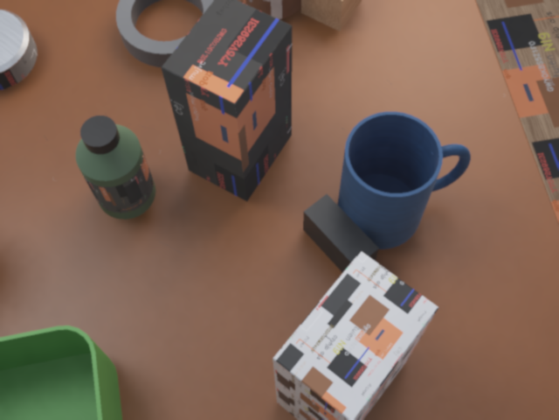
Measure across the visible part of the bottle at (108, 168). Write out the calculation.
Real size ≈ 5.4 cm
Opposite edges: (86, 180), (142, 152)
Size in the image = √((142 − 86)² + (180 − 152)²) = 63 px
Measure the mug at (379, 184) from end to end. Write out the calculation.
Real size ≈ 10.4 cm
Opposite edges: (351, 219), (428, 126)
Size in the image = √((428 − 351)² + (219 − 126)²) = 121 px
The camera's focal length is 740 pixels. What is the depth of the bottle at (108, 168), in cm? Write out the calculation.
Distance from the camera = focal length × real size ÷ size in the image = 740 × 5.4 ÷ 63 = 63.4 cm
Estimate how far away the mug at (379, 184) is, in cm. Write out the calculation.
Distance from the camera = focal length × real size ÷ size in the image = 740 × 10.4 ÷ 121 = 63.6 cm
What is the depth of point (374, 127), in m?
0.631
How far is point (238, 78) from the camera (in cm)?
56.3
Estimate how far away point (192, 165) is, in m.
0.705
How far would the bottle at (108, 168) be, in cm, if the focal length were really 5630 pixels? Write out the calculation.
Distance from the camera = focal length × real size ÷ size in the image = 5630 × 5.4 ÷ 63 = 482.6 cm
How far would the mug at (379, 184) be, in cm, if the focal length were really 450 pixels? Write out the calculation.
Distance from the camera = focal length × real size ÷ size in the image = 450 × 10.4 ÷ 121 = 38.7 cm
